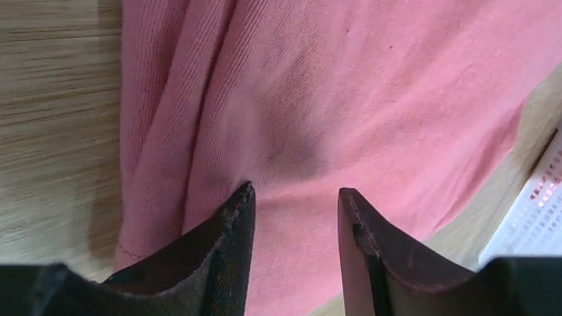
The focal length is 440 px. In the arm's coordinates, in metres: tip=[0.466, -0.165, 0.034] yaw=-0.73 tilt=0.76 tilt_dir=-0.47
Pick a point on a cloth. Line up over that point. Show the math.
Cloth: pixel (337, 28)
Spot straight below the gripper: (293, 186)
Gap right in the image: about 0.015 m
Gap up in the image: about 0.055 m
Image right, in the arm's axes = (cos(yaw), sin(yaw)) = (cos(-0.73), sin(-0.73)) = (0.745, -0.667)
Image up, in the arm's axes = (-sin(yaw), cos(yaw)) = (0.667, 0.745)
Move = gap right * image right + gap up * image up = 0.015 * (0.745, -0.667) + 0.055 * (0.667, 0.745) = (0.048, 0.031) m
Target = tip + move = (0.466, -0.165) + (0.048, 0.031) = (0.514, -0.134) m
Distance to move = sqrt(0.048^2 + 0.031^2) = 0.057 m
Lined up before moving (within 0.02 m)? 0.057 >= 0.02, so no
